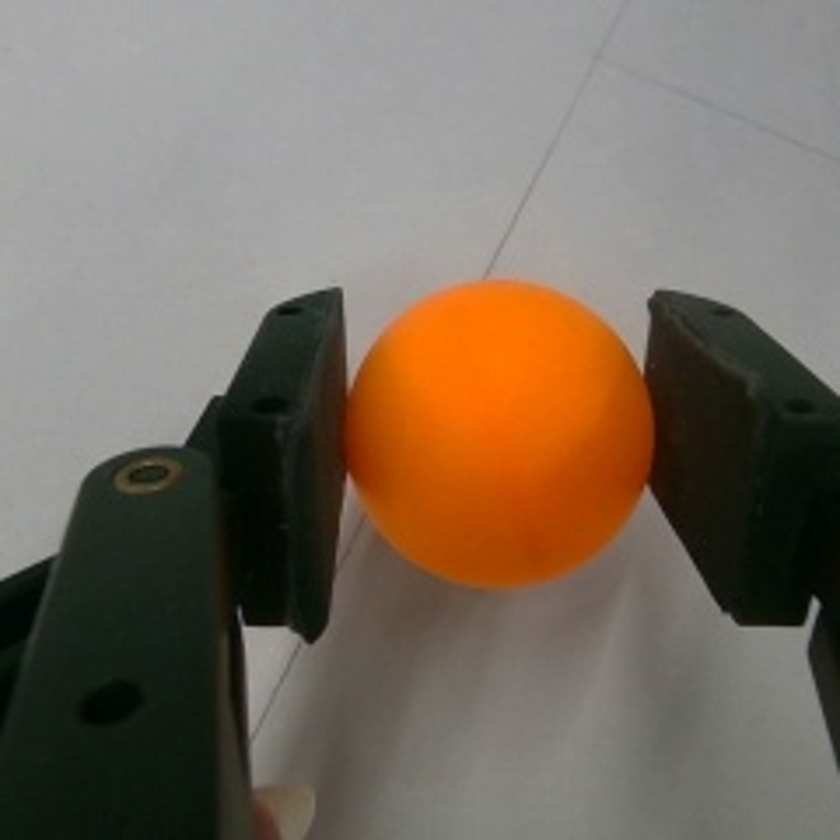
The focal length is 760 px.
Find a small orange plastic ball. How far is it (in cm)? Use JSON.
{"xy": [502, 428], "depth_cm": 8.8}
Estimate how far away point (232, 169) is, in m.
0.148
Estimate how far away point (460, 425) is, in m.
0.088
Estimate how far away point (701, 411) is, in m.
0.095
